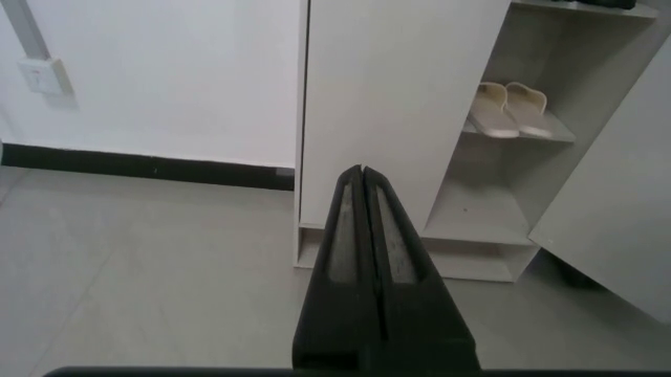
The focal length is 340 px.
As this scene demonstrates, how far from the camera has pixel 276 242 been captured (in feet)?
2.547

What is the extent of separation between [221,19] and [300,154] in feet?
1.124

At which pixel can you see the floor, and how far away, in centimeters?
[147,273], 69.2 centimeters

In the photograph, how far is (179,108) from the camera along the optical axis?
766 mm

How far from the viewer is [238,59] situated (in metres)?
0.696

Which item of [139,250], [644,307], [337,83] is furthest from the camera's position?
[139,250]

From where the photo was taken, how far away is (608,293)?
77.2cm

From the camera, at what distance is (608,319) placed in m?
0.725

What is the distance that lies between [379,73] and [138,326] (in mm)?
596

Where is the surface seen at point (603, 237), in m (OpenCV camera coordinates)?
(0.448, 0.076, 0.566)

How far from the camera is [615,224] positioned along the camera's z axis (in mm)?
544

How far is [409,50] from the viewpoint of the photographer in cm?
42.7

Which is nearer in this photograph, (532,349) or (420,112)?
(420,112)

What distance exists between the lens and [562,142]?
2.022 feet

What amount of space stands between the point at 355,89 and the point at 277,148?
0.405m

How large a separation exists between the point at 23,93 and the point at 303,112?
2.308 ft

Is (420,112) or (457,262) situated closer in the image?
(420,112)

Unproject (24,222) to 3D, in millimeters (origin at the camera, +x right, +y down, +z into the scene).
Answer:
(-689, 70, 763)
